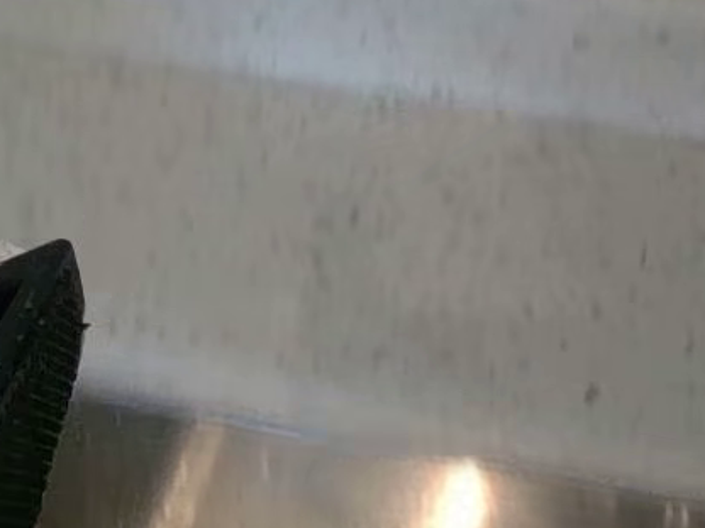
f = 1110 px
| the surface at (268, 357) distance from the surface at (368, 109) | 8 cm |
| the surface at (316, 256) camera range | 28 cm |
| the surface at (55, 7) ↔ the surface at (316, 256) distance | 11 cm |
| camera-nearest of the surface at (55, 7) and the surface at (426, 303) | the surface at (426, 303) |
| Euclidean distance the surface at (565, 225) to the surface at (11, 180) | 15 cm |
